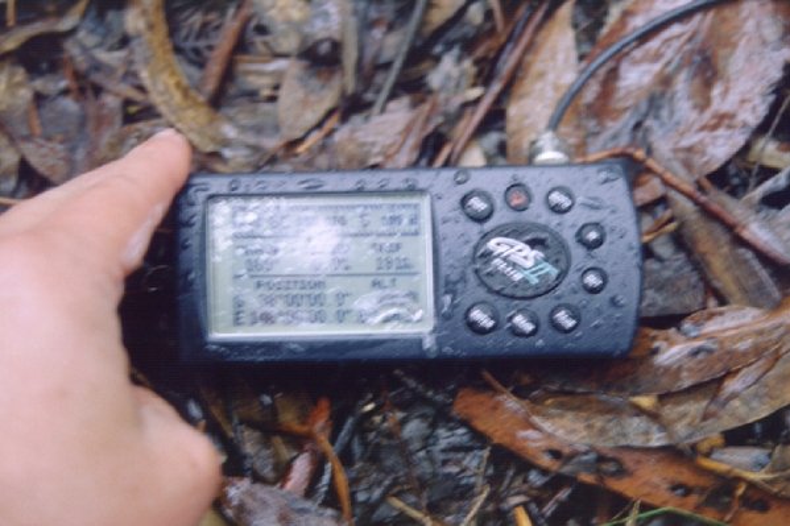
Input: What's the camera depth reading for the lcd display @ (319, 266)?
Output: Somewhere near 430 mm.
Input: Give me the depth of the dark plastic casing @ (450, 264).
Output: Looks like 432 mm.
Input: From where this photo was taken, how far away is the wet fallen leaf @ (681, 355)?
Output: Depth: 442 mm.
